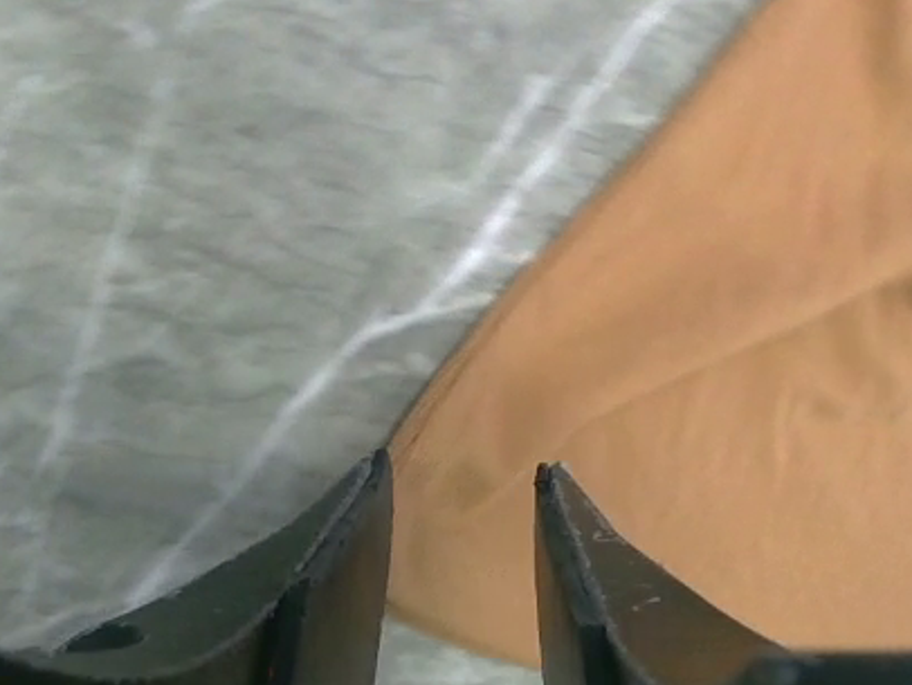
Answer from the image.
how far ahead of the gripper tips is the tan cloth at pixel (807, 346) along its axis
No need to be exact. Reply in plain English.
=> Looking down the gripper's axis, the fingertips are behind the tan cloth at pixel (807, 346) by 11 centimeters.
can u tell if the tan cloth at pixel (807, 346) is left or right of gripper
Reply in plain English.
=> The side of the gripper that the tan cloth at pixel (807, 346) is on is the right.
